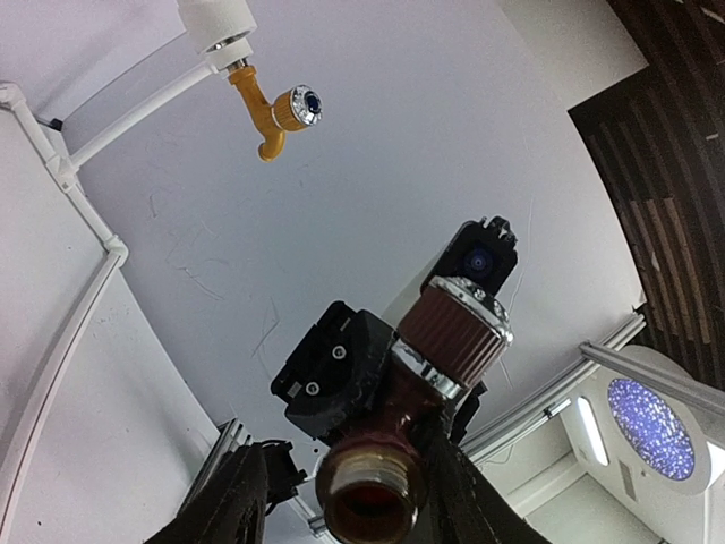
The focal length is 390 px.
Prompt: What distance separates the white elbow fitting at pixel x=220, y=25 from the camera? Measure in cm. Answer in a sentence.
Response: Along the camera's viewing axis, the white elbow fitting at pixel x=220, y=25 is 17.1 cm out.

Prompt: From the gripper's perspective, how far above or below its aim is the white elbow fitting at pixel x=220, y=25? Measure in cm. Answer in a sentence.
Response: In the wrist camera image, the vertical offset of the white elbow fitting at pixel x=220, y=25 from the gripper's pointing line is 12.9 cm up.

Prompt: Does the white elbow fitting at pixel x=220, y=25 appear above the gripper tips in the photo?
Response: Yes.

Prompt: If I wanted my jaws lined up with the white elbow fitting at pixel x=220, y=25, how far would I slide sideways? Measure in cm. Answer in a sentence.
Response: The sideways correction needed to align the end effector with the white elbow fitting at pixel x=220, y=25 is 7.2 cm left.

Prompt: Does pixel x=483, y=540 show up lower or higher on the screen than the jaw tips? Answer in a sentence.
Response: Pixel x=483, y=540 is lower in the frame.

